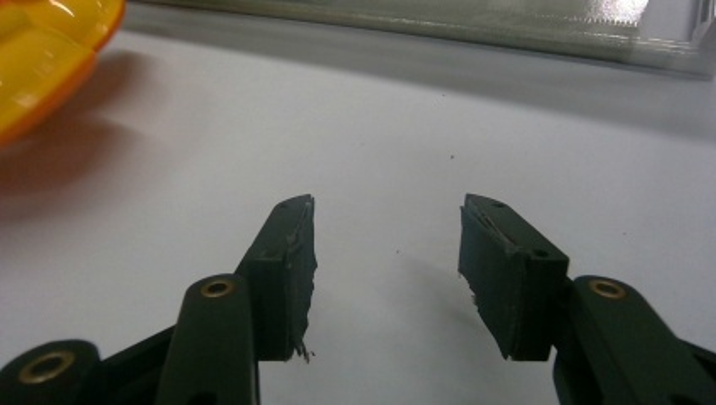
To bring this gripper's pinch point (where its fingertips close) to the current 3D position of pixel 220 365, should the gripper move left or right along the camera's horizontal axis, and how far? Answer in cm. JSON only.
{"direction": "left", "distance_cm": 2.8}

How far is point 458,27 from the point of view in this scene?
7.85 inches

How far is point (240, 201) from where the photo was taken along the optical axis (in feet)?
0.538

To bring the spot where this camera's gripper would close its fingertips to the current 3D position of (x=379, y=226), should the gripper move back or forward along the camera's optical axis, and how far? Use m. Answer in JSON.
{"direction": "forward", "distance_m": 0.031}

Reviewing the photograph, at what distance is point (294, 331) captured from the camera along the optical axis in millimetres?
74

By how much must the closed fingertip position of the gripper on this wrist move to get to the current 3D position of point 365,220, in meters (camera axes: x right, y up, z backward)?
(-0.006, -0.001, -0.034)

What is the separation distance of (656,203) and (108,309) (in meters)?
0.209

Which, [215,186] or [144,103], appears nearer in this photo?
[215,186]

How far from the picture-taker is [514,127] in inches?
6.35

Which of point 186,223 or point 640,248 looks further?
point 186,223

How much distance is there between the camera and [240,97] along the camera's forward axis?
210 millimetres

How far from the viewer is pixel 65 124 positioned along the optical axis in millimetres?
226

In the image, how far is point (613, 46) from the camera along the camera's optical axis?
16.8 centimetres

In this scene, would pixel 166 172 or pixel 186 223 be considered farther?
pixel 166 172

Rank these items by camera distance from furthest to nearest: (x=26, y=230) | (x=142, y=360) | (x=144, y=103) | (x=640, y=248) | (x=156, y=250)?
(x=144, y=103), (x=26, y=230), (x=156, y=250), (x=640, y=248), (x=142, y=360)

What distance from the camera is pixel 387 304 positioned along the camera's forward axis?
12.5cm

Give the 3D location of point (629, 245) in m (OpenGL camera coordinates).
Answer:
(0.091, -0.015, -0.123)

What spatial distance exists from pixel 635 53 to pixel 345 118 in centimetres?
13.6

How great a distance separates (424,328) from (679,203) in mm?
101

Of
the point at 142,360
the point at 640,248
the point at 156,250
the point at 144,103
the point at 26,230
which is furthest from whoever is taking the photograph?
the point at 144,103

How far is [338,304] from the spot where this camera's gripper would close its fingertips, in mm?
37

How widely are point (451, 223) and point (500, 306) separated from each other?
0.209 ft

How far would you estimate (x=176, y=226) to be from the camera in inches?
6.37

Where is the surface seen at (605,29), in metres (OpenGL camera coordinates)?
(0.127, 0.088, -0.186)

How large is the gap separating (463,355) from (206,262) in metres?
0.102

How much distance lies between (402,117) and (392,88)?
2.3 cm

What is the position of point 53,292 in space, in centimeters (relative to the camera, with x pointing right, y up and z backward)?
(-12.7, -3.8, -15.2)
